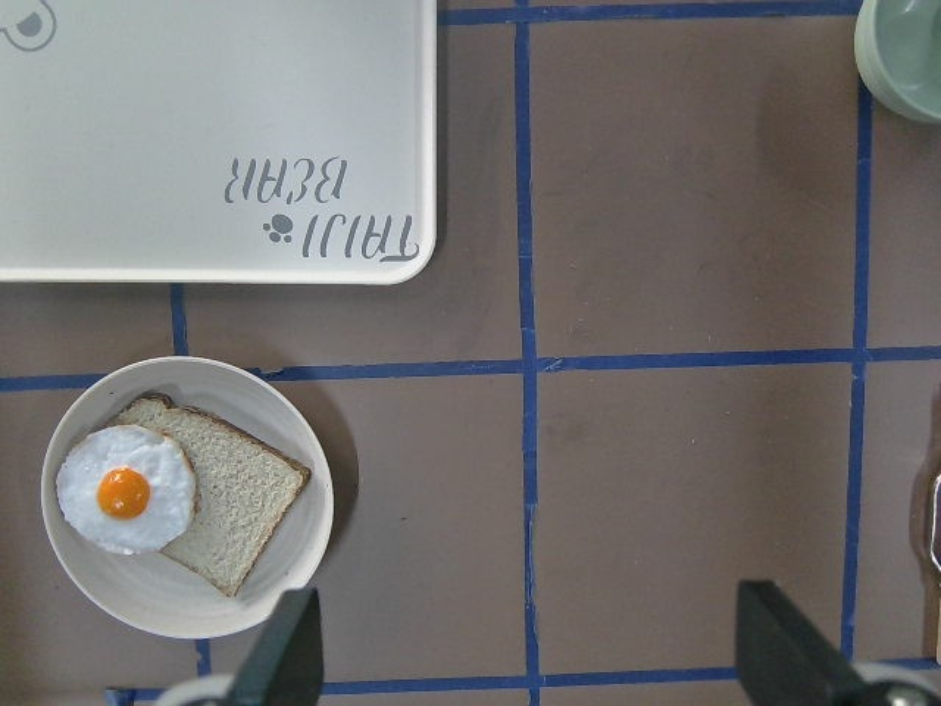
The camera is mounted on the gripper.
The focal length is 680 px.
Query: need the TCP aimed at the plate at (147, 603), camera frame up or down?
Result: down
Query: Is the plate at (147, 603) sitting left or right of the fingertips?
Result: left
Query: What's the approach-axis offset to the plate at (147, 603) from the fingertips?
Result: approximately 12.1 inches
